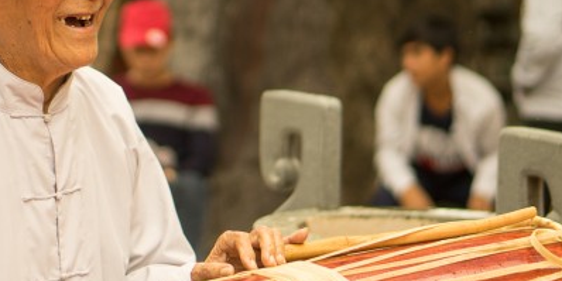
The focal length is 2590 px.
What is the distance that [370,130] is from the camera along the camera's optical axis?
15.0 metres

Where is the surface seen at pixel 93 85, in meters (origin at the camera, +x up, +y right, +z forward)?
(0.11, -0.39, 5.37)

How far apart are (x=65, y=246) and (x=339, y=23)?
9768 mm

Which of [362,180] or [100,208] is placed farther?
[362,180]

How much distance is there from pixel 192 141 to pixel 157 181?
6070 millimetres

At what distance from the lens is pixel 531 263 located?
17.2 ft

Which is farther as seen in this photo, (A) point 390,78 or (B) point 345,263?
(A) point 390,78

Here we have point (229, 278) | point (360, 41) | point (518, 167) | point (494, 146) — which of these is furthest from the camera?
point (360, 41)

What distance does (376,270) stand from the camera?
5044 millimetres

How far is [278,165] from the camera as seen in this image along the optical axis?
8.48m

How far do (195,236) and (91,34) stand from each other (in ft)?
22.6

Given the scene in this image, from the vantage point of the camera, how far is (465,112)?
11.0 metres

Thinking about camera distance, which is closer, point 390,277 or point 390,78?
point 390,277

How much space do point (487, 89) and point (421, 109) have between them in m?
0.32

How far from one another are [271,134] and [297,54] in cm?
627

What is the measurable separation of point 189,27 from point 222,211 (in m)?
1.46

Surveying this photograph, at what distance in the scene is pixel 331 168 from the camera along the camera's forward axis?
821 cm

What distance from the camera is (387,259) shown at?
16.8ft

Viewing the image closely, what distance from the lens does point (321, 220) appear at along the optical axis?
7845 millimetres

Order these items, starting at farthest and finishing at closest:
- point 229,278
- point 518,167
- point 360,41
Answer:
1. point 360,41
2. point 518,167
3. point 229,278

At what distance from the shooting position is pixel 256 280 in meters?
4.87

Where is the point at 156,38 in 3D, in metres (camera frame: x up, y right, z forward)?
(0.45, -0.55, 11.44)

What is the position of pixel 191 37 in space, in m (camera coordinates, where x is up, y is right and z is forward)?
(0.63, -0.55, 15.92)
